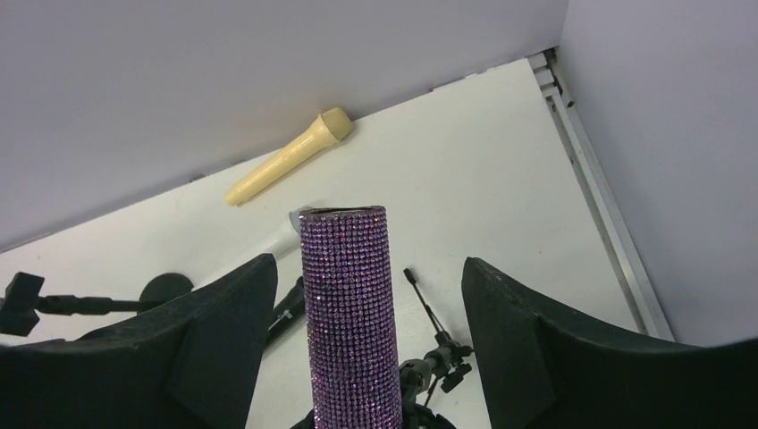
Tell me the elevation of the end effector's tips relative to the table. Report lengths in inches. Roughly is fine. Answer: 15
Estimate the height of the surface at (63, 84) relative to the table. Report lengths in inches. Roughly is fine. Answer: 10
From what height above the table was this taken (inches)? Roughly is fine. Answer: 20
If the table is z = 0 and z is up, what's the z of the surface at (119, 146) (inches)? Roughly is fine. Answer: 5
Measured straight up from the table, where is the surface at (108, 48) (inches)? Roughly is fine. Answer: 11
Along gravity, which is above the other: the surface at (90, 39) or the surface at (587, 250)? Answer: surface at (90, 39)
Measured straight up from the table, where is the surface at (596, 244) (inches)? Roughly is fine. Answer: 0
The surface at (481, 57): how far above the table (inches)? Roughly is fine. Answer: 1
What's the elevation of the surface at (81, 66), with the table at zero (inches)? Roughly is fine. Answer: 11
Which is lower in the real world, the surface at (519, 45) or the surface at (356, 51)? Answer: surface at (519, 45)
